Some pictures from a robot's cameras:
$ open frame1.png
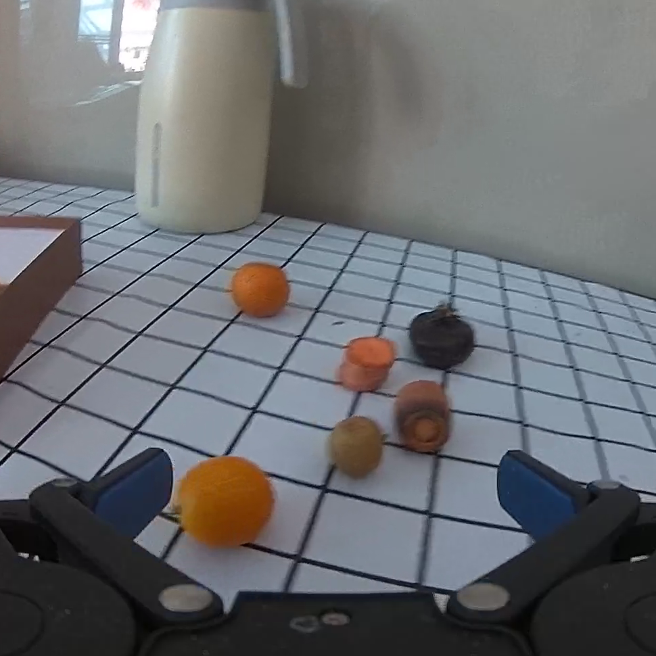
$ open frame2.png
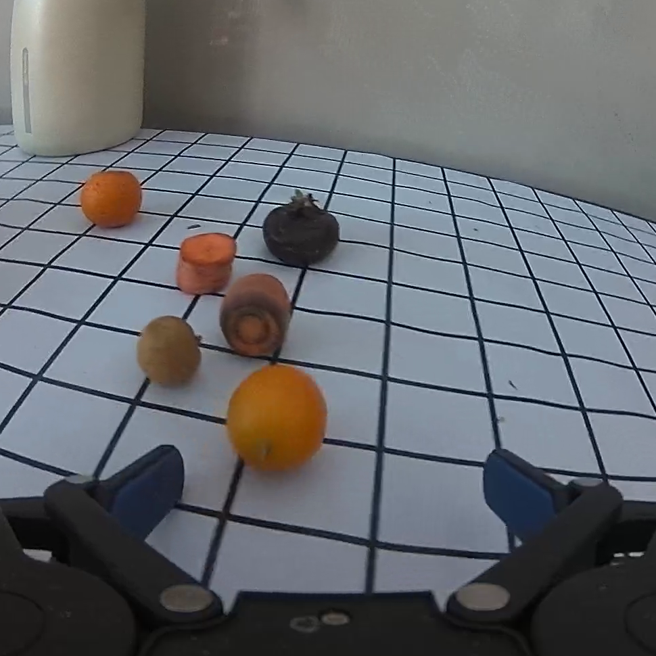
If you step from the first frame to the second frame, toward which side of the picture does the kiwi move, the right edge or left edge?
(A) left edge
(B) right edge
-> A
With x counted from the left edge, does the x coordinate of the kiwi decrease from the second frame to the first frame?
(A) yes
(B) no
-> B
